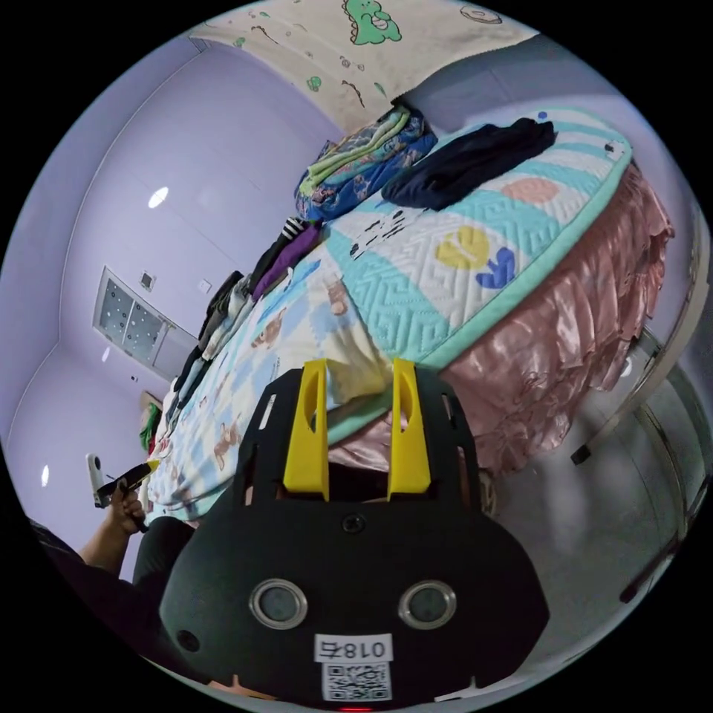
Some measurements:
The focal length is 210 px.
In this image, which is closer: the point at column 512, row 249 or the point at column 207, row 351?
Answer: The point at column 512, row 249, it seems.
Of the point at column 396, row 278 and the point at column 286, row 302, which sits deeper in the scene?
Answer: Farther: the point at column 286, row 302
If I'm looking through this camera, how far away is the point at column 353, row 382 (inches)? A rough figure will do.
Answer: Close to 8 in.
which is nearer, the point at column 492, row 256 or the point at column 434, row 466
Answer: The nearer one is the point at column 434, row 466.
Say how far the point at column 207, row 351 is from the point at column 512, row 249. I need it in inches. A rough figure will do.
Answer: That's roughly 47 in.
